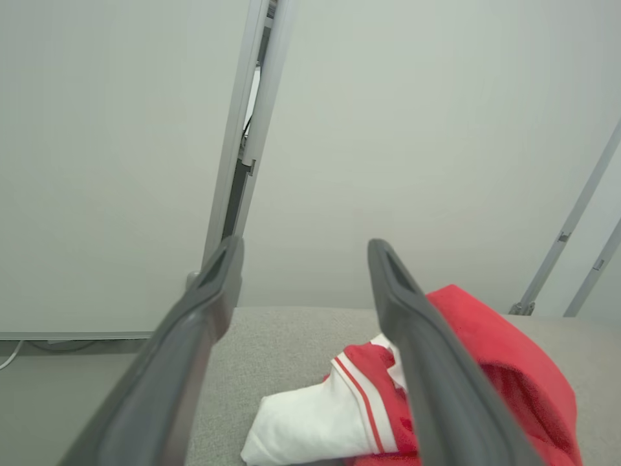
* **range to point x=292, y=202 (m):** 0.693
* **measured depth of point x=599, y=103 (m):** 0.883
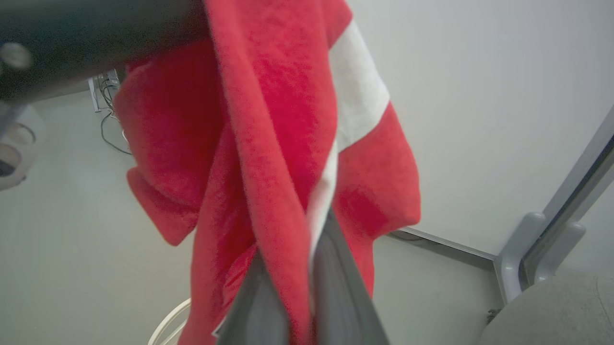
* **range to point x=405, y=59 (m):** 0.501
* **measured depth of point x=523, y=120 (m):** 0.454
